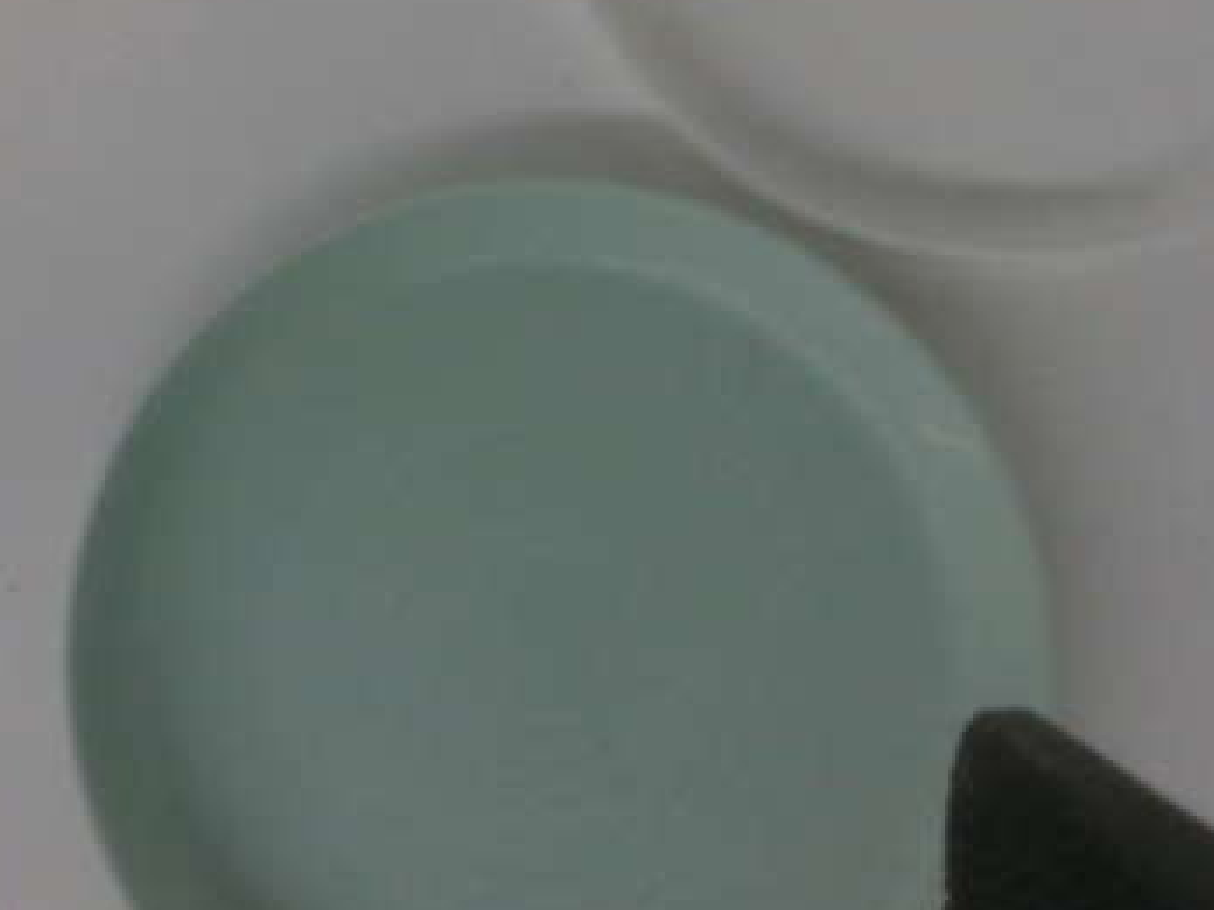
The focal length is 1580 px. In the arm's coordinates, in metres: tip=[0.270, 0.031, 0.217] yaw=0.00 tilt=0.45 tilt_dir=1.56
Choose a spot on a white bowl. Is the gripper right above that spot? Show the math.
White bowl: at (1030, 1)
Where the gripper would land: (439, 681)
Error right in the picture ≈ 0.125 m
Error up in the picture ≈ 0.134 m
Picture right, in the arm's axes = (cos(yaw), sin(yaw)) = (cos(0.00), sin(0.00)) = (1.000, 0.000)
Picture up, in the arm's axes = (-sin(yaw), cos(yaw)) = (0.000, 1.000)
Move = error right × picture right + error up × picture up = 0.125 × (1.000, 0.000) + 0.134 × (0.000, 1.000) = (0.125, 0.134) m
New position = tip + move = (0.270, 0.031) + (0.125, 0.134) = (0.395, 0.165) m
Distance to move = √(0.125² + 0.134²) = 0.183 m
Lined up (within 0.02 m)? 0.183 ≥ 0.02, so no
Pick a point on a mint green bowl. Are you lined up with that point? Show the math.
Mint green bowl: at (561, 624)
Where the gripper would land: (439, 681)
Error right in the picture ≈ 0.024 m
Error up in the picture ≈ 0.010 m
Picture right, in the arm's axes = (cos(yaw), sin(yaw)) = (cos(0.00), sin(0.00)) = (1.000, 0.000)
Picture up, in the arm's axes = (-sin(yaw), cos(yaw)) = (0.000, 1.000)
Move = error right × picture right + error up × picture up = 0.024 × (1.000, 0.000) + 0.010 × (0.000, 1.000) = (0.024, 0.010) m
New position = tip + move = (0.270, 0.031) + (0.024, 0.010) = (0.294, 0.041) m
Distance to move = √(0.024² + 0.010²) = 0.026 m
Lined up (within 0.02 m)? 0.026 ≥ 0.02, so no
